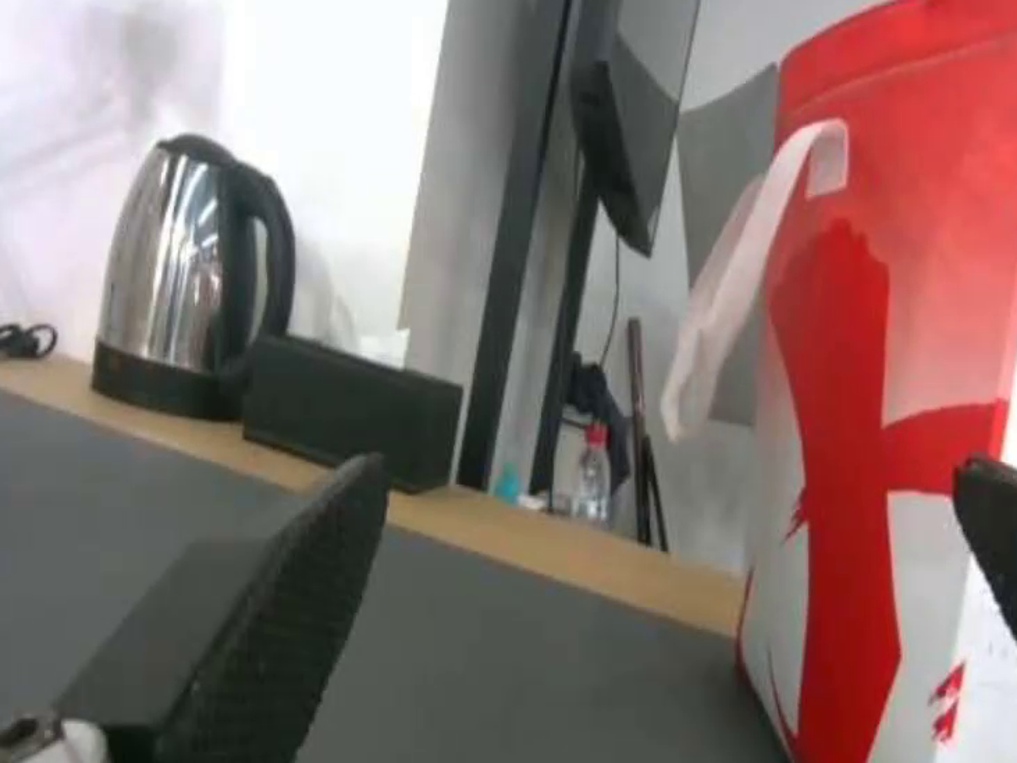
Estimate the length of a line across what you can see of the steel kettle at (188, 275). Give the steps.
Actual size: about 20.2 cm
Endpoints: (109, 259), (292, 296)
Apparent size = sqrt((292 - 109)^2 + (296 - 259)^2) = 187 px
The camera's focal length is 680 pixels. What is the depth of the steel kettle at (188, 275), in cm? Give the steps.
Depth = focal length * actual size / apparent size = 680 * 20.2 / 187 = 73.5 cm
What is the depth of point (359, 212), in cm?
87.0
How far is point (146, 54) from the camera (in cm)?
88.1
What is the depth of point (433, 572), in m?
0.555
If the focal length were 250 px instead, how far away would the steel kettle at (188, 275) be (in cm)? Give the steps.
Depth = focal length * actual size / apparent size = 250 * 20.2 / 187 = 27.0 cm
